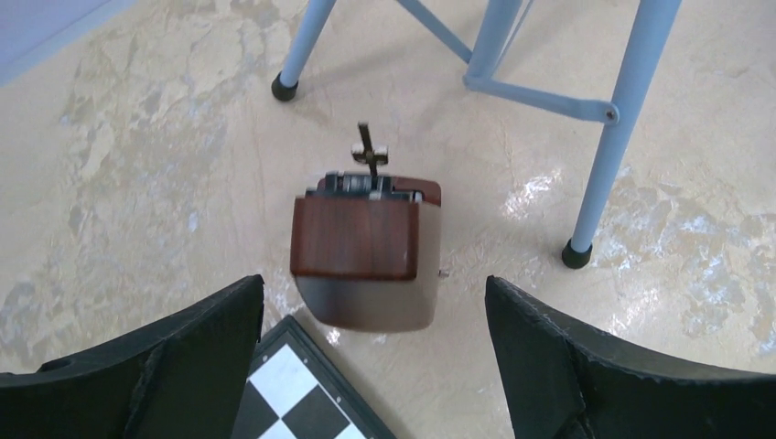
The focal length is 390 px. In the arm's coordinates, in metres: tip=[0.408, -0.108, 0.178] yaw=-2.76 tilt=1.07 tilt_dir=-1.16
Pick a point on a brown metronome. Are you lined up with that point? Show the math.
Brown metronome: at (367, 217)
Going straight down, the gripper lands at: (372, 287)
Gap right in the picture ≈ 0.002 m
Gap up in the picture ≈ 0.018 m
Picture right, in the arm's axes = (cos(yaw), sin(yaw)) = (cos(-2.76), sin(-2.76)) = (-0.928, -0.372)
Picture up, in the arm's axes = (-sin(yaw), cos(yaw)) = (0.372, -0.928)
Move = gap right * picture right + gap up * picture up = 0.002 * (-0.928, -0.372) + 0.018 * (0.372, -0.928) = (0.005, -0.017) m
Goal = tip + move = (0.408, -0.108) + (0.005, -0.017) = (0.413, -0.125) m
Distance to move = sqrt(0.005^2 + (-0.017)^2) = 0.018 m
Lined up (within 0.02 m)? 0.018 < 0.02, so yes
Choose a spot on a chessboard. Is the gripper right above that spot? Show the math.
Chessboard: at (300, 404)
Going straight down, the gripper lands at: (372, 287)
Gap right in the picture ≈ -0.063 m
Gap up in the picture ≈ -0.073 m
Picture right, in the arm's axes = (cos(yaw), sin(yaw)) = (cos(-2.76), sin(-2.76)) = (-0.928, -0.372)
Picture up, in the arm's axes = (-sin(yaw), cos(yaw)) = (0.372, -0.928)
Move = gap right * picture right + gap up * picture up = -0.063 * (-0.928, -0.372) + (-0.073) * (0.372, -0.928) = (0.031, 0.091) m
Goal = tip + move = (0.408, -0.108) + (0.031, 0.091) = (0.439, -0.017) m
Distance to move = sqrt(0.031^2 + 0.091^2) = 0.096 m
Lined up (within 0.02 m)? 0.096 >= 0.02, so no
